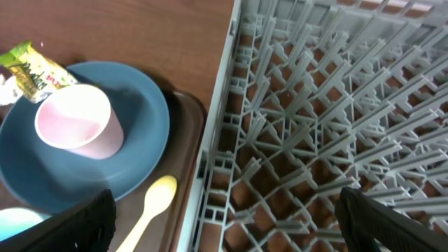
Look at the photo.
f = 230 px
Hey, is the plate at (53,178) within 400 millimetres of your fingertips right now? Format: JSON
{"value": true}

